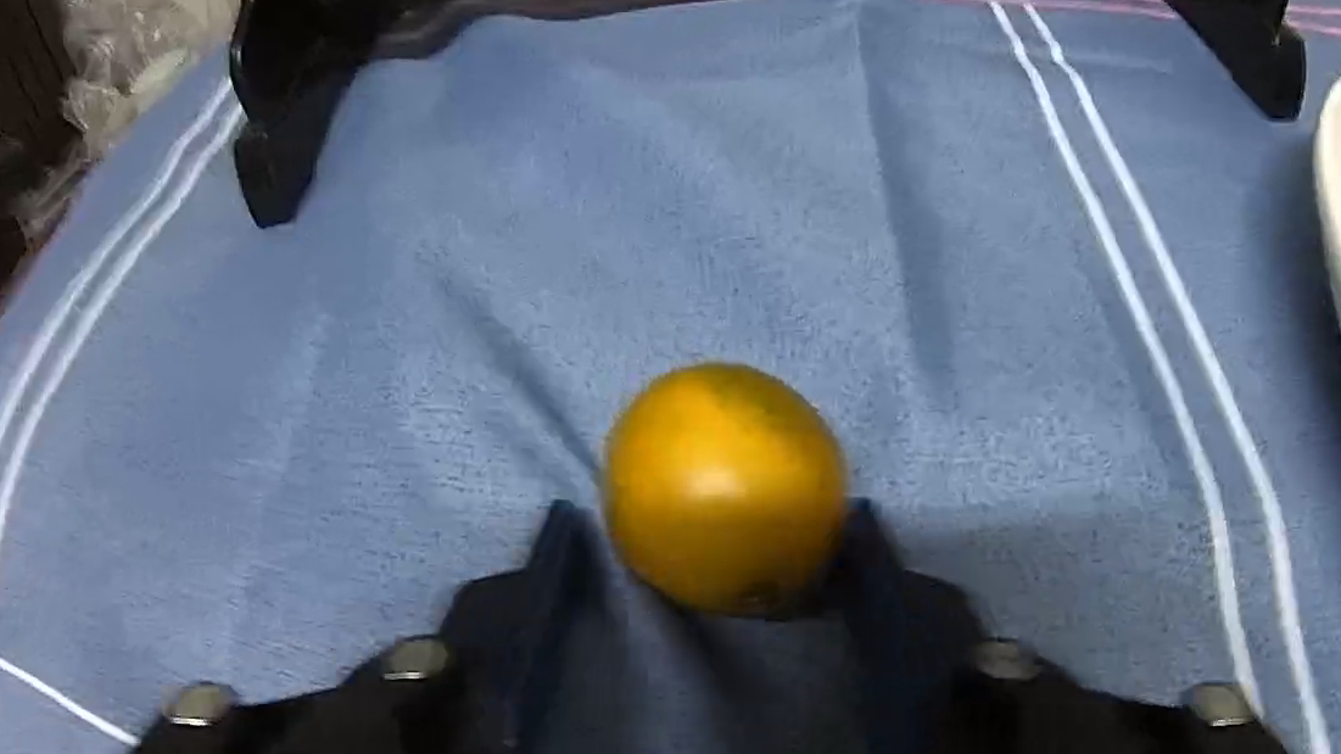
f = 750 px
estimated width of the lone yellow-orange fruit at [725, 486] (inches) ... 1.4
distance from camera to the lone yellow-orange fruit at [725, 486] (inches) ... 3.9
